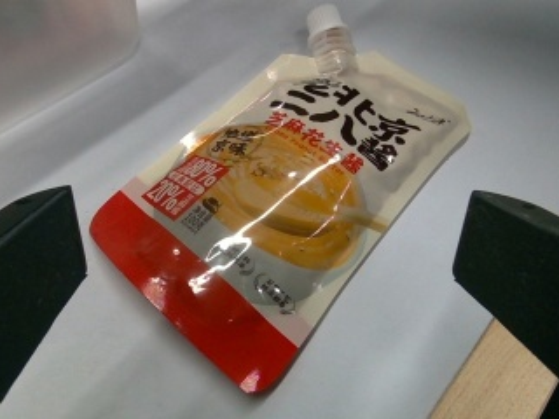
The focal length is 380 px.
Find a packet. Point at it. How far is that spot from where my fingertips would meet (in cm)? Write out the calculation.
Where the fingertips would meet: at (276, 216), depth ≈ 11.2 cm
Packet: at (238, 231), depth ≈ 13.3 cm
Forward = object depth - fingertip depth = 13.3 - 11.2 = 2.1 cm
Right of the fingertips ≈ -1.1 cm
Down from the fingertips ≈ 0.6 cm
Total distance = √(forward² + right² + down²) = √(2.1² + (-1.1)² + 0.6²) = 2.4 cm
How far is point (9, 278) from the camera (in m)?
0.066
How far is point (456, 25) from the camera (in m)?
0.220
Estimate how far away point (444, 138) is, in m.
0.166
